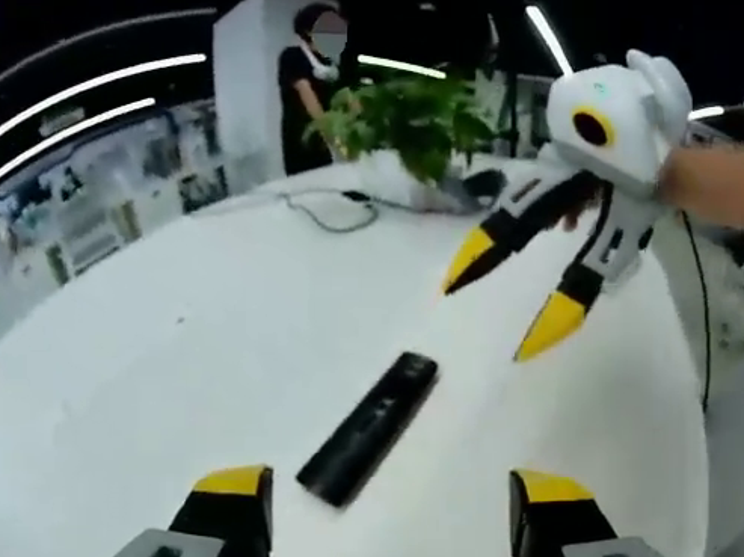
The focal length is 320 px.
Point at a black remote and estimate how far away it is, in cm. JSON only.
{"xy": [350, 456], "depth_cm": 20.8}
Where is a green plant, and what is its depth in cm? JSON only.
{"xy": [420, 116], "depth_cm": 50.6}
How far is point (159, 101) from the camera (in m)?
2.23
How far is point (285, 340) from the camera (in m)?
0.33
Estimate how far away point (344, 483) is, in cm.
19.2
